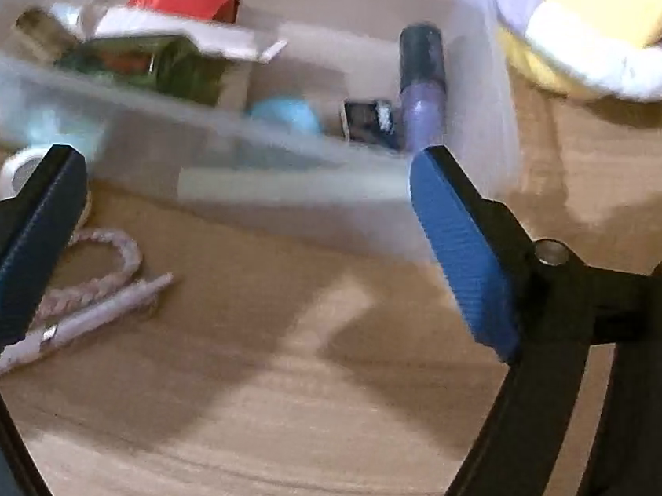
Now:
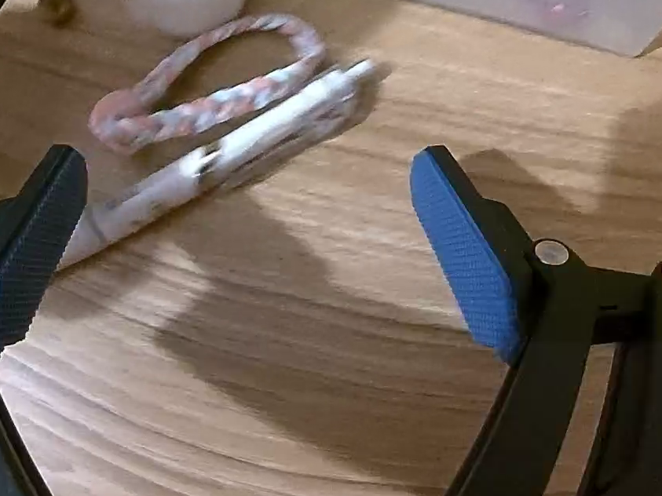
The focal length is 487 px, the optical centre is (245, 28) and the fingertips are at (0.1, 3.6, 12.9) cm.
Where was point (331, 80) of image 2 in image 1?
[139, 287]
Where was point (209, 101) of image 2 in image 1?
[48, 297]
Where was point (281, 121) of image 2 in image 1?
[100, 313]
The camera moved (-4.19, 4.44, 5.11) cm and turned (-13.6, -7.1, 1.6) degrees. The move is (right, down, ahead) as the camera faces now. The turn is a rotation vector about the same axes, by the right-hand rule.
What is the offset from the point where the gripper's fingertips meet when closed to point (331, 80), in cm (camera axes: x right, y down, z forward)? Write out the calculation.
Match in image 1: (139, 287)
Lens distortion: too large to triangulate
Estimated depth ~ 14.1 cm
Right of the camera = (x - centre x) * depth / focal length = (331 - 245) * 14.1 / 487 = 2.5 cm
Down from the camera = (y - centre y) * depth / focal length = (80 - 28) * 14.1 / 487 = 1.5 cm
From the fingertips = (right, down, depth) - fingertips = (2.5, 1.5, 14.1) - (0.1, 3.6, 12.9) = (2.4, -2.1, 1.2) cm
Would closing now pinch that exact spot? no
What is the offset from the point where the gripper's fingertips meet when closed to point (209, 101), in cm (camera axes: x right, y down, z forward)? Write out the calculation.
Match in image 1: (48, 297)
Lens distortion: too large to triangulate
Estimated depth ~ 12.9 cm
Right of the camera = (x - centre x) * depth / focal length = (209 - 245) * 12.9 / 487 = -1.0 cm
Down from the camera = (y - centre y) * depth / focal length = (101 - 28) * 12.9 / 487 = 1.9 cm
From the fingertips = (right, down, depth) - fingertips = (-1.0, 1.9, 12.9) - (0.1, 3.6, 12.9) = (-1.1, -1.7, 0.0) cm
Would closing now pinch that exact spot? maybe
